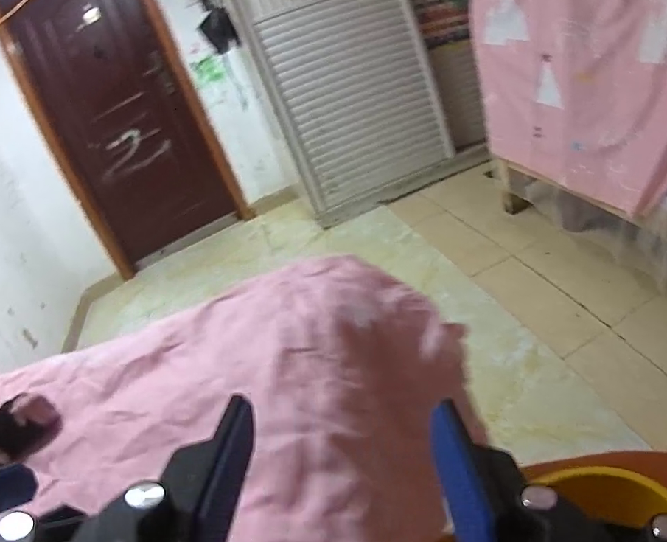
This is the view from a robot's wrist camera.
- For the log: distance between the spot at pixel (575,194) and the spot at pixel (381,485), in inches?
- 53.9 inches
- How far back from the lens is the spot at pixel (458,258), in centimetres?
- 163.0 centimetres
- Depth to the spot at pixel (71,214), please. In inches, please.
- 92.5 inches
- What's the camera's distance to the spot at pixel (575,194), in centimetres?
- 128.7 centimetres
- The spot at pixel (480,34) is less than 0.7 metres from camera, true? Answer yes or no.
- no
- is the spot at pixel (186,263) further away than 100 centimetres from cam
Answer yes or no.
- yes
